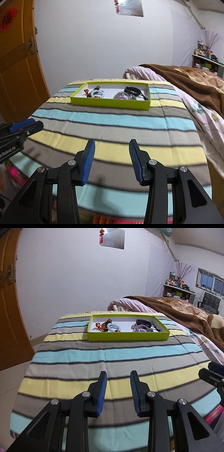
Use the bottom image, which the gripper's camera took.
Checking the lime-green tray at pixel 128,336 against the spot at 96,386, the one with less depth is the spot at 96,386.
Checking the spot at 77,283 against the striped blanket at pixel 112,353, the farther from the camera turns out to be the spot at 77,283.
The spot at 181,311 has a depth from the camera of 29.8 inches.
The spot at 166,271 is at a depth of 73.3 inches.
